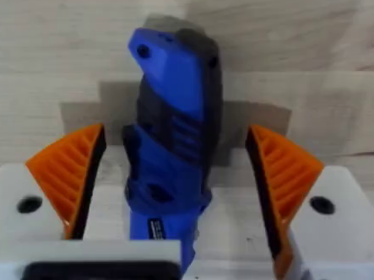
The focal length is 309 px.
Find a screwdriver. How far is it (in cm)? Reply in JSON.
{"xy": [172, 137], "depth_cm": 16.9}
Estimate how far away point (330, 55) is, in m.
0.180
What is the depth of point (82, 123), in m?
0.211
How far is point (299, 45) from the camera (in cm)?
17.8
